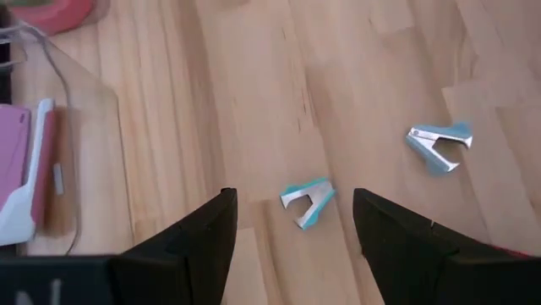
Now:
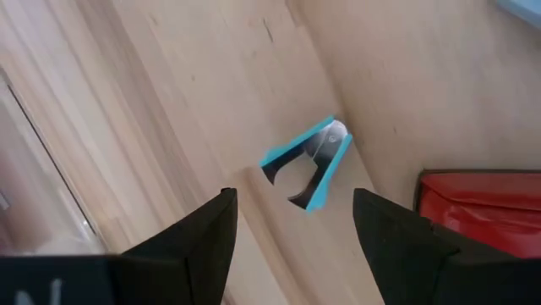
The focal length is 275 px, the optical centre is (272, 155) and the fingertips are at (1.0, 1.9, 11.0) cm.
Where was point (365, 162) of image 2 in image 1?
[339, 210]
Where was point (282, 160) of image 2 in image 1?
[293, 195]
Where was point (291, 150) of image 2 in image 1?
[299, 189]
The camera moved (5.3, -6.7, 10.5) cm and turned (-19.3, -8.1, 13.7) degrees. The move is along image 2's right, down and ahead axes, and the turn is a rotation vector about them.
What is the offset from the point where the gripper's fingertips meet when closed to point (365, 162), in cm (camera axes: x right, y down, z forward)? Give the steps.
Same point in image 1: (339, 210)
Lens distortion: small
Corrected for the turn = (339, 210) rotated by (19.3, 8.1, -13.7) degrees = (382, 94)
Parallax in y = 94 - 162 = -68 px
Pixels from centre = 94 - 155 = -61 px
Depth = (focal length * move down - pixels from centre * move ahead) / parallax = (275 * (-6.7) - (-61) * 10.5) / (-68) = (-1842.5 - (-640.5)) / (-68) = -1202 / (-68) = 17.7 cm
Right of the camera = (x - centre x) * depth / focal length = (365 - 272) * 17.7 / 275 = 6.0 cm
Down from the camera = (y - centre y) * depth / focal length = (162 - 155) * 17.7 / 275 = 0.5 cm
Offset = (right, down, depth) - fingertips = (6.0, 0.5, 17.7) - (1.0, 1.9, 11.0) = (5.0, -1.4, 6.7) cm
If I closed now, would that point be between the fingertips? no
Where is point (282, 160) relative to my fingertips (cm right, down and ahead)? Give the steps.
Same point in image 1: (293, 195)
Lens distortion: small
Corrected for the turn = (293, 195) rotated by (19.3, 8.1, -13.7) degrees = (331, 91)
Parallax in y = 91 - 160 = -69 px
Pixels from centre = 91 - 155 = -64 px
Depth = (focal length * move down - pixels from centre * move ahead) / parallax = (275 * (-6.7) - (-64) * 10.5) / (-69) = (-1842.5 - (-672)) / (-69) = -1170.5 / (-69) = 17.0 cm
Right of the camera = (x - centre x) * depth / focal length = (282 - 272) * 17.0 / 275 = 0.6 cm
Down from the camera = (y - centre y) * depth / focal length = (160 - 155) * 17.0 / 275 = 0.3 cm
Offset = (right, down, depth) - fingertips = (0.6, 0.3, 17.0) - (1.0, 1.9, 11.0) = (-0.4, -1.6, 6.0) cm
If I closed now, would that point be between the fingertips? no
